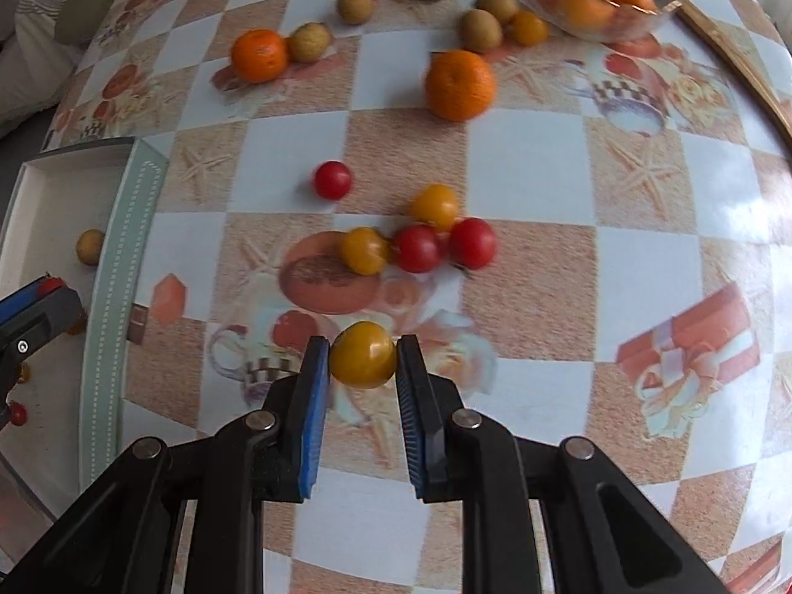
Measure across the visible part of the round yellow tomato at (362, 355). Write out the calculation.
True span ~ 2.1 cm
Opposite edges: (362, 321), (362, 389)
Span in pixels = 389 - 321 = 68 px
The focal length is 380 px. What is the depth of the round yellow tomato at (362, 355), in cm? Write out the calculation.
Distance from the camera = focal length * true span / span in pixels = 380 * 2.1 / 68 = 11.7 cm
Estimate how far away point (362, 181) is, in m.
0.191
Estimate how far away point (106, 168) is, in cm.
25.2
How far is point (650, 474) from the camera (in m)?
0.118
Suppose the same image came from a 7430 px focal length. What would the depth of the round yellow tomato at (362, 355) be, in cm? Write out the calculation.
Distance from the camera = focal length * true span / span in pixels = 7430 * 2.1 / 68 = 229.5 cm
